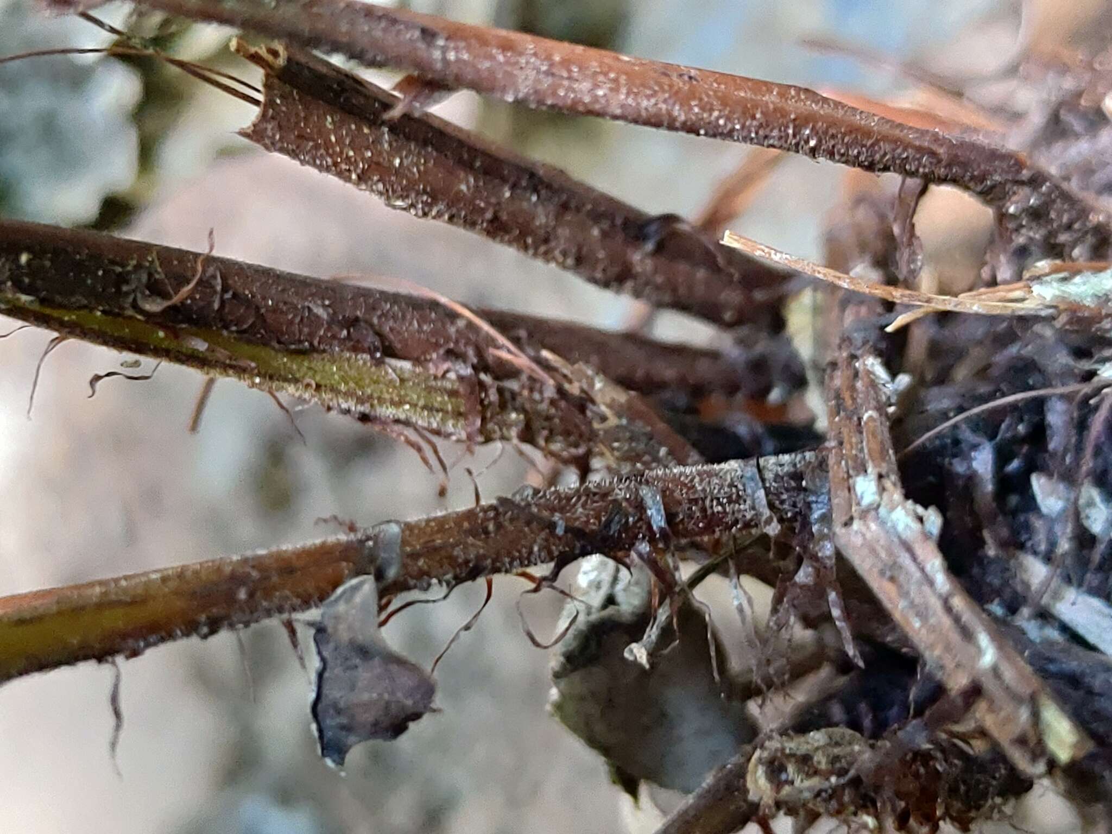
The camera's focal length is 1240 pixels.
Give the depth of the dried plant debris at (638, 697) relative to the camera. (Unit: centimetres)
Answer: 5.2
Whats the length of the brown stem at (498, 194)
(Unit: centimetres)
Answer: 2.5
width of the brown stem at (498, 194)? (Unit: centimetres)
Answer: 0.4
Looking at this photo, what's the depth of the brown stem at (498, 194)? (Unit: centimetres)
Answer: 5.1
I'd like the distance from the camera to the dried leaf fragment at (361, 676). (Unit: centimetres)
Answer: 3.9
